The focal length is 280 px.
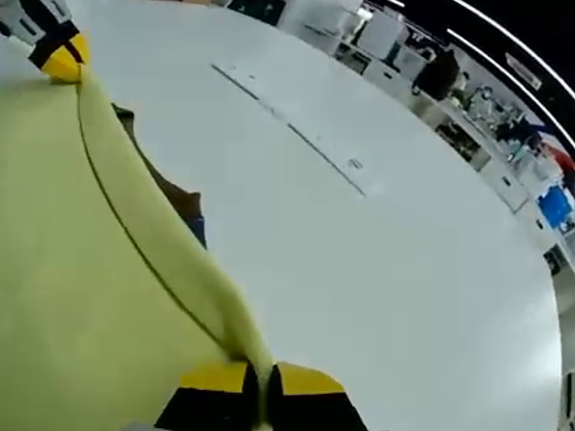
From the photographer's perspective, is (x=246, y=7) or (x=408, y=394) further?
(x=246, y=7)

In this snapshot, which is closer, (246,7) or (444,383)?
(444,383)

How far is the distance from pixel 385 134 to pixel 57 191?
45.2cm

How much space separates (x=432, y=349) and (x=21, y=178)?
0.297 m

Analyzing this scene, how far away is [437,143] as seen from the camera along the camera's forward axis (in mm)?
616

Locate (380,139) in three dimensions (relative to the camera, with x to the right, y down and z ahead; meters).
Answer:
(0.143, -0.116, 0.404)

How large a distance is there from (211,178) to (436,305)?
0.202 metres

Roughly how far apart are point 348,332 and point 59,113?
0.260m

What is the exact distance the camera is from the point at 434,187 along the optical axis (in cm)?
37.9

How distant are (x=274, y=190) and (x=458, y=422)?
0.226m

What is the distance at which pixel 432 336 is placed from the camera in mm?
177

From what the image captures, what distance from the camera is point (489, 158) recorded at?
1605 mm

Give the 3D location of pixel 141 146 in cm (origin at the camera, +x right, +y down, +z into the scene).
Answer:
(-10.5, -5.2, 18.1)

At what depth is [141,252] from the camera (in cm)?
13.4

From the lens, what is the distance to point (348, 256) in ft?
0.638

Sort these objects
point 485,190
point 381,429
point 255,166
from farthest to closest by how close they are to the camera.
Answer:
1. point 485,190
2. point 255,166
3. point 381,429

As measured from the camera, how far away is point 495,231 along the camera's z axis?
41.4 centimetres

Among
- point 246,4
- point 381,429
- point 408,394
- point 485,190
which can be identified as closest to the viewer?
point 381,429

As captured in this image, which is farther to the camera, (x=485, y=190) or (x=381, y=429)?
(x=485, y=190)

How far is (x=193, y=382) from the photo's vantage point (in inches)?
3.19

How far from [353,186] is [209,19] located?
29.09 inches

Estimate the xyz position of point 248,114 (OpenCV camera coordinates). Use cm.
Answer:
(-3.8, -10.6, 28.0)

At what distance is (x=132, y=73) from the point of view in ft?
0.844
